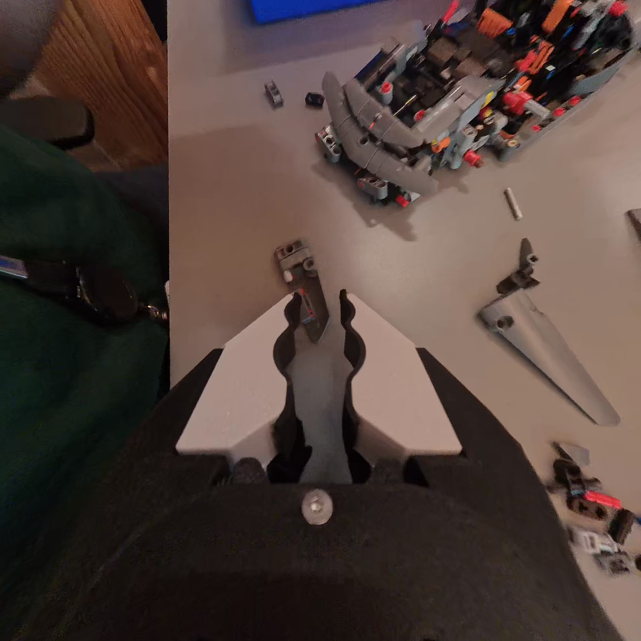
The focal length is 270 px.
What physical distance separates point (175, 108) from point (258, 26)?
0.391 feet

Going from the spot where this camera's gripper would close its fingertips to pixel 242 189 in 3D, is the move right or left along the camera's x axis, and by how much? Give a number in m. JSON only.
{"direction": "left", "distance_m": 0.060}

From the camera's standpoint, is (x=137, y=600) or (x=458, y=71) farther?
(x=458, y=71)

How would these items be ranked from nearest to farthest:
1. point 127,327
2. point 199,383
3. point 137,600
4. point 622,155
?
1. point 137,600
2. point 199,383
3. point 127,327
4. point 622,155

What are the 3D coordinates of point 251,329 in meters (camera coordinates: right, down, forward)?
(-0.026, 0.003, 0.102)

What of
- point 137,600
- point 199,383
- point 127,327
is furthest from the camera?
point 127,327

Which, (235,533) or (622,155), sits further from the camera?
(622,155)

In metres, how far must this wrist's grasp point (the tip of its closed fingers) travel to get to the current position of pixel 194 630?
0.130

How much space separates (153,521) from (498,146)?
0.864 feet

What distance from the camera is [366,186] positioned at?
0.581 ft

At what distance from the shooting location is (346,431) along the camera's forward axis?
151 millimetres

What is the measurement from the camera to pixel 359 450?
0.247 ft

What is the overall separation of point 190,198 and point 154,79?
0.480m

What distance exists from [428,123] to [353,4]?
0.680ft

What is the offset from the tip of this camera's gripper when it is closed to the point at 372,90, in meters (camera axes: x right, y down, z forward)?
(0.034, -0.137, 0.025)

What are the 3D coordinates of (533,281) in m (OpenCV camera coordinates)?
(0.130, -0.024, 0.165)

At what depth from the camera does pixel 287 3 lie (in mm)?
241

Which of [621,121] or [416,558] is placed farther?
[621,121]

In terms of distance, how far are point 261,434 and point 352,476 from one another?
0.102 metres

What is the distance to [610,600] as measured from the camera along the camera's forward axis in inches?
4.84

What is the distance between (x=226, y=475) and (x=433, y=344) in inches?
5.36

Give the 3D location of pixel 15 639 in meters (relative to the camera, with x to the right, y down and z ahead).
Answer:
(-0.044, 0.046, 0.039)

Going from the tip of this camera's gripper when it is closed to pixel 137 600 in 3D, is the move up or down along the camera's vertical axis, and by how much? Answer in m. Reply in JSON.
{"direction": "down", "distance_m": 0.055}

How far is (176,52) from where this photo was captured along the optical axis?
255 mm

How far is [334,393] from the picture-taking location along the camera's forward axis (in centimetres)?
15.9

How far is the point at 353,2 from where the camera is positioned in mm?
249

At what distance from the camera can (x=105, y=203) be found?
0.172m
